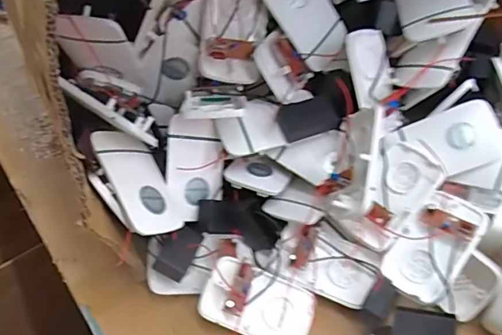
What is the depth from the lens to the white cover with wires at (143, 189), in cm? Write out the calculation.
Opposite edges: (109, 131), (158, 234)
Physical size parallel to the image plane ≈ 9.5 cm
Apparent size = √((158 - 109)² + (234 - 131)²) = 114 px
Focal length ≈ 460 px
Depth = focal length · physical size / apparent size = 460 · 9.5 / 114 = 38.3 cm
